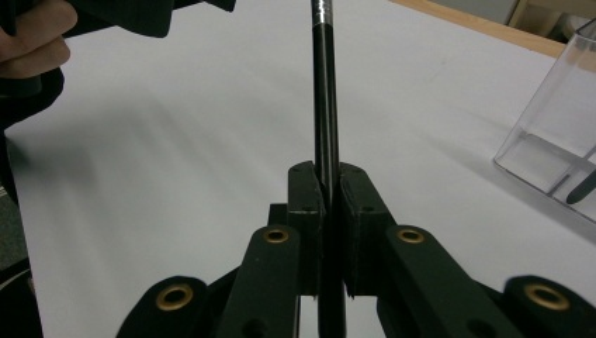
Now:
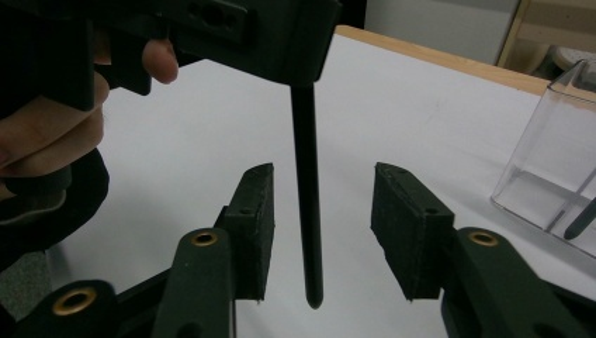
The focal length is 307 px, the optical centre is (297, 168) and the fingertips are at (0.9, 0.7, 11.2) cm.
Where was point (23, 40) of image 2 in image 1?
out of view
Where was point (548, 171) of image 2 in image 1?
[556, 134]
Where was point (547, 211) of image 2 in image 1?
[551, 175]
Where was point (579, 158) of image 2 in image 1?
[589, 123]
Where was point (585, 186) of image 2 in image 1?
[593, 152]
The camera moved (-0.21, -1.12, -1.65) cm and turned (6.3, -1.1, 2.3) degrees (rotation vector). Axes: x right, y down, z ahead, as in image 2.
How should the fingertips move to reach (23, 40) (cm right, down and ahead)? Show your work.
In image 1: out of view, so can't triangulate
Estimated depth ~ 10.7 cm
Right of the camera = (x - centre x) * depth / focal length = (23 - 297) * 10.7 / 307 = -9.5 cm
Down from the camera = (y - centre y) * depth / focal length = (40 - 168) * 10.7 / 307 = -4.5 cm
Offset = (right, down, depth) - fingertips = (-9.5, -4.5, 10.7) - (0.9, 0.7, 11.2) = (-10.4, -5.2, -0.5) cm
Is that point where the fingertips would close? no
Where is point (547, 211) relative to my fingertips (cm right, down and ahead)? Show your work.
In image 1: (551, 175)
Lens distortion: small
Without the rotation = (551, 175) rotated by (-6.3, 1.1, -2.3) degrees = (564, 199)
Disparity in x = 564 - 547 = 17 px
Pixels from centre = 564 - 297 = 267 px
Depth = (focal length * move right - pixels from centre * move ahead) / disparity = (307 * (-0.21) - 267 * (-1.65)) / 17 = (-64.47 - (-440.55)) / 17 = 376.08 / 17 = 22.1 cm
Right of the camera ~ 18.2 cm
Down from the camera ~ 3.2 cm
Offset = (right, down, depth) - fingertips = (18.2, 3.2, 22.1) - (0.9, 0.7, 11.2) = (17.3, 2.5, 10.9) cm
Is that point where the fingertips would close? no
